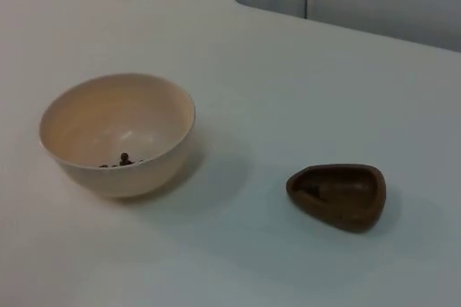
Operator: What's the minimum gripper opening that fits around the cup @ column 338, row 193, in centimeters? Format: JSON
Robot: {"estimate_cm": 8.9}
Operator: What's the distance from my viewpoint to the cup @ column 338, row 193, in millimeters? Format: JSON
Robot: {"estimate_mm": 524}
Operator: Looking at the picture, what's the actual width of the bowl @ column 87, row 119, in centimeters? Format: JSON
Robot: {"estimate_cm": 14.0}
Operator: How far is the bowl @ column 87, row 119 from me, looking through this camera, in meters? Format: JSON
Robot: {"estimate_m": 0.564}
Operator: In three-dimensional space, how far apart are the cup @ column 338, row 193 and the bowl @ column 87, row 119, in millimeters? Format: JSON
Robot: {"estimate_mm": 269}
